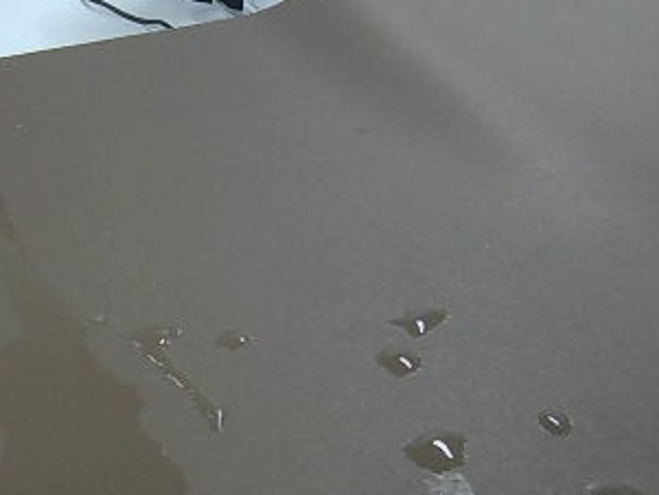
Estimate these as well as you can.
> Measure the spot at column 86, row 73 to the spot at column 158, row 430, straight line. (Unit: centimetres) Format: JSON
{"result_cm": 24.1}
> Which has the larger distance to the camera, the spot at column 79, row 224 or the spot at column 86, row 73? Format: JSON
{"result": "spot at column 86, row 73"}
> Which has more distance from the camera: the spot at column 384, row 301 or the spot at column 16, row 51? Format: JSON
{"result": "spot at column 16, row 51"}
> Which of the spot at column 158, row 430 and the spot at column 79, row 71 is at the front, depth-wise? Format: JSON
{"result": "spot at column 158, row 430"}
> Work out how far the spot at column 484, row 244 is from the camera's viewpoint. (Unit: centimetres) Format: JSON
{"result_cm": 37.9}
